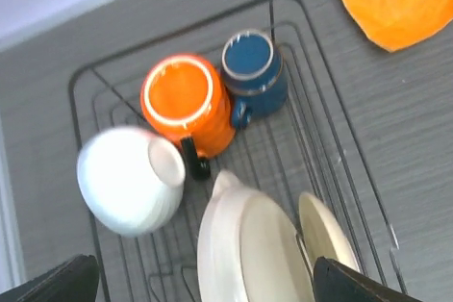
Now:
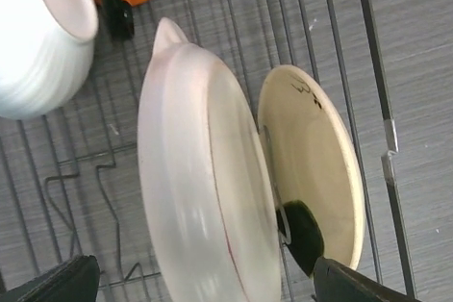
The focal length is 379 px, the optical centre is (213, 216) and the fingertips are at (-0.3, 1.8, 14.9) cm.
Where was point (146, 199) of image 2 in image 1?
[200, 285]
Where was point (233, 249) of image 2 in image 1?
out of view
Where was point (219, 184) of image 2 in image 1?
[247, 275]
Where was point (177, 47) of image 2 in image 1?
[226, 190]
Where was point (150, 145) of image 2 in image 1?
[202, 253]
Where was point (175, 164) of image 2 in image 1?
[217, 263]
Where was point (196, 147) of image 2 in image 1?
[230, 252]
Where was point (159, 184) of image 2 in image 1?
[207, 275]
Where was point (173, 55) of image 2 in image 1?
[223, 196]
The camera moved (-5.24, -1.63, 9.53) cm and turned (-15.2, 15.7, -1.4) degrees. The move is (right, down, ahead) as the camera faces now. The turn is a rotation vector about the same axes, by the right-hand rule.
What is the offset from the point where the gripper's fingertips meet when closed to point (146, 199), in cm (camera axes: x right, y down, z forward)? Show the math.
Match in image 1: (200, 285)
Lens distortion: small
Without the rotation = (200, 285) rotated by (15.2, -15.7, 1.4) degrees = (92, 182)
Disparity in x = 92 - 146 = -54 px
Pixels from centre = 92 - 213 = -121 px
Depth = (focal length · move right - pixels from centre · move ahead) / disparity = (379 · (-5.24) - (-121) · 9.53) / (-54) = (-1985.96 - (-1153.13)) / (-54) = -832.83 / (-54) = 15.4 cm
Right of the camera = (x - centre x) · depth / focal length = (146 - 213) · 15.4 / 379 = -2.7 cm
Down from the camera = (y - centre y) · depth / focal length = (199 - 216) · 15.4 / 379 = -0.7 cm
Offset = (right, down, depth) - fingertips = (-2.7, -0.7, 15.4) - (-0.3, 1.8, 14.9) = (-2.4, -2.5, 0.5) cm
Between the fingers? no
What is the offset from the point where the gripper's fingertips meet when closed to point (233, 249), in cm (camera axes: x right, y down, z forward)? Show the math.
Match in image 1: out of view, so can't triangulate
Depth ≈ 17.4 cm
Right of the camera = (x - centre x) · depth / focal length = (233 - 213) · 17.4 / 379 = 0.9 cm
Down from the camera = (y - centre y) · depth / focal length = (249 - 216) · 17.4 / 379 = 1.5 cm
Offset = (right, down, depth) - fingertips = (0.9, 1.5, 17.4) - (-0.3, 1.8, 14.9) = (1.2, -0.3, 2.5) cm
Between the fingers? no
